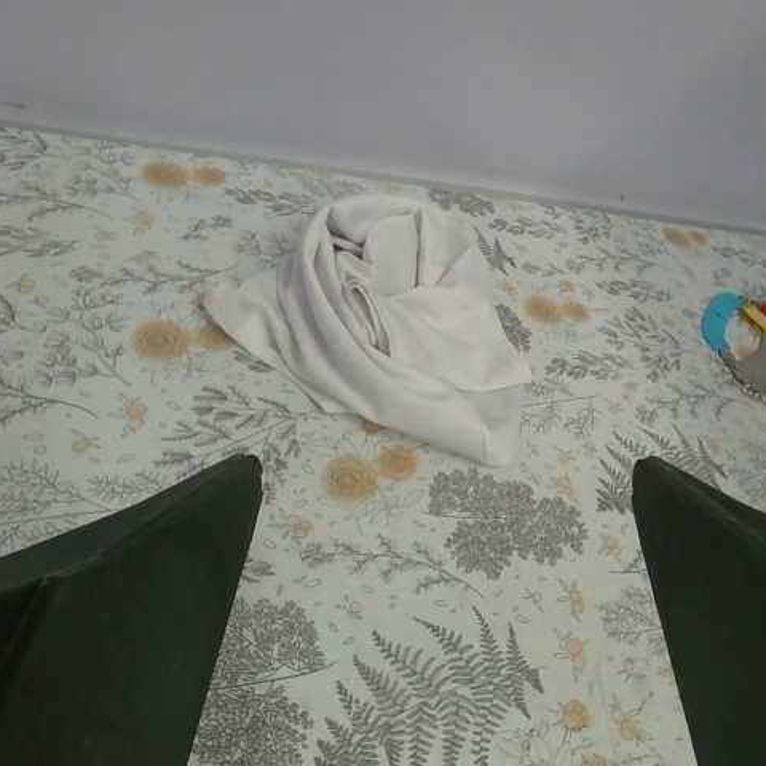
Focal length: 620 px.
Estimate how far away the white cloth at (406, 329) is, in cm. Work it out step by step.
True size ≈ 22.4 cm
Edges: (298, 245), (519, 416)
Apparent size = √((519 - 298)² + (416 - 245)²) = 279 px
Distance from the camera = focal length × true size / apparent size = 620 × 22.4 / 279 = 49.8 cm
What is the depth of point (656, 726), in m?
0.41
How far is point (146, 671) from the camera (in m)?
0.10
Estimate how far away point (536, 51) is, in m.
0.62
